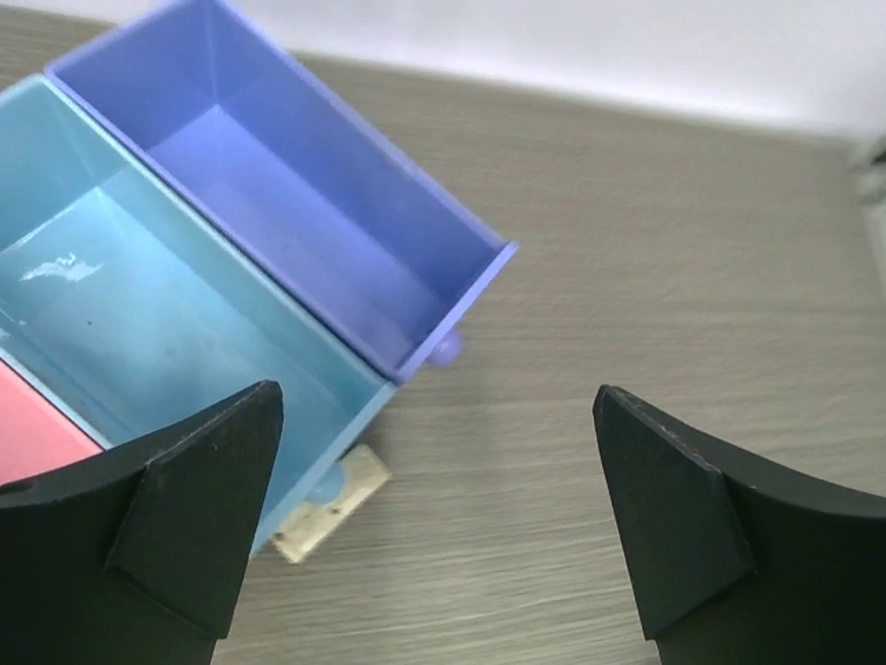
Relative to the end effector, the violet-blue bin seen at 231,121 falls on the left.
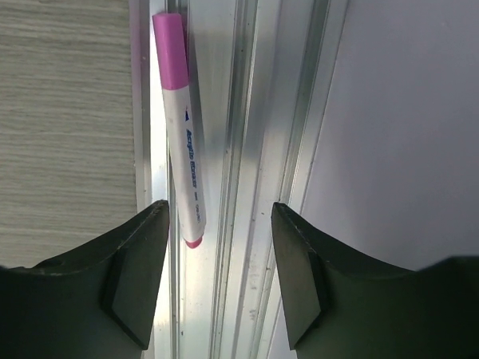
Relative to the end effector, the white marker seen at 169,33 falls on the left.
